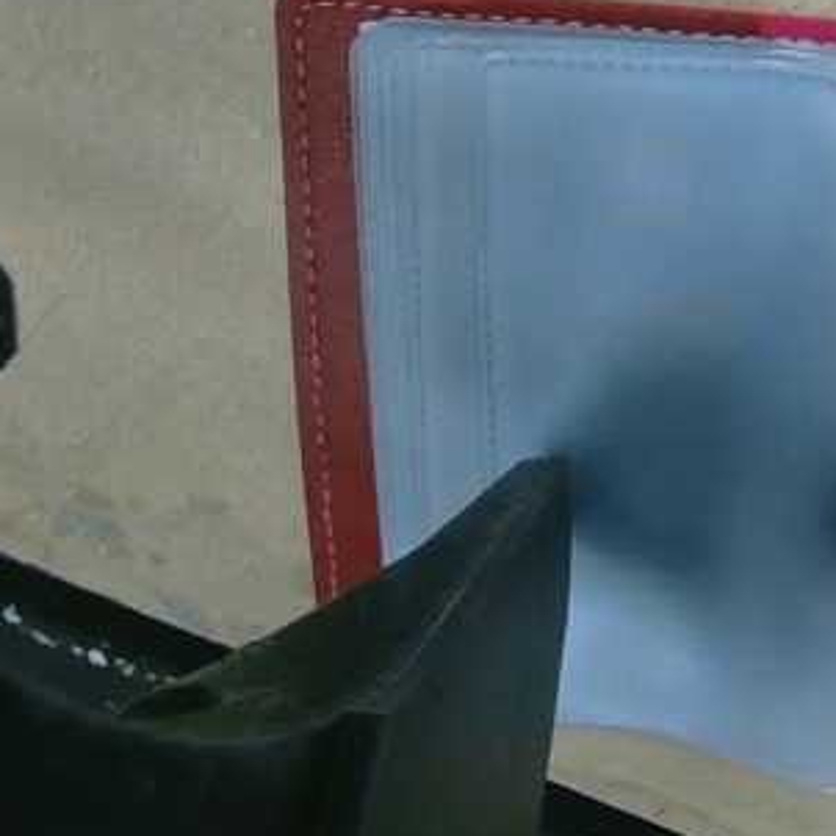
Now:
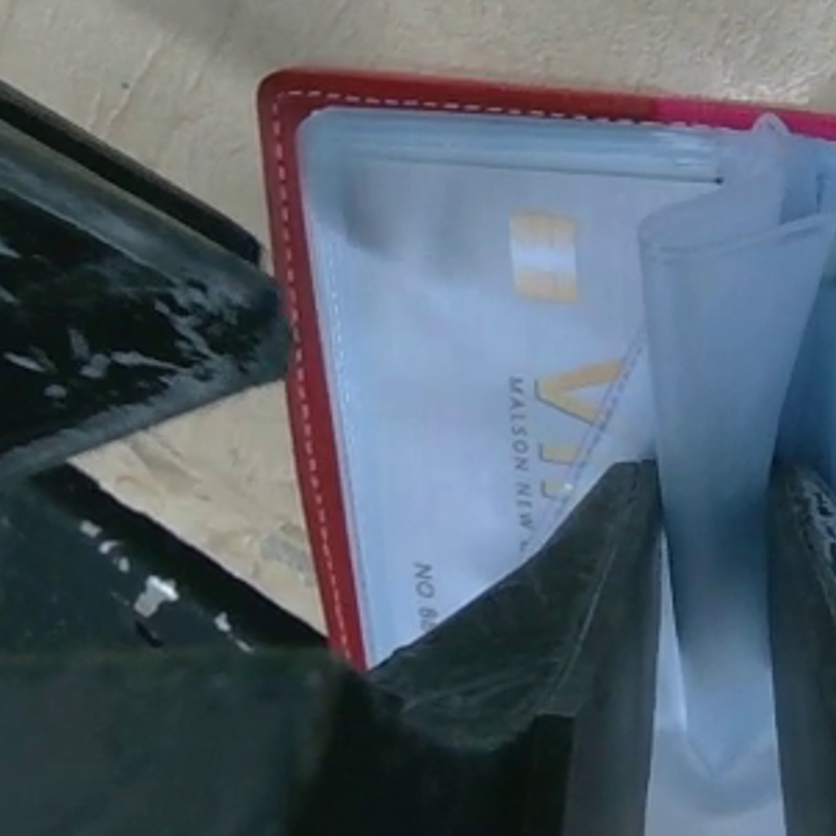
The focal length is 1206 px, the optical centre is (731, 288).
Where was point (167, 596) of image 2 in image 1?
out of view
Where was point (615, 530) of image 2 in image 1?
on the gripper
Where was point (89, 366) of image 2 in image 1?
moved
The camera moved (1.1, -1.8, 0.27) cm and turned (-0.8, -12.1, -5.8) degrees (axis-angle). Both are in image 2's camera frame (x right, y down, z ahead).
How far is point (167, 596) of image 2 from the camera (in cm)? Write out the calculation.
In image 1: out of view, so can't triangulate
Depth by eye ≈ 20.5 cm
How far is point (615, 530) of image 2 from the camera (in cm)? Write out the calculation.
In image 1: it moves with the camera, so can't triangulate
Depth by eye ≈ 11.3 cm
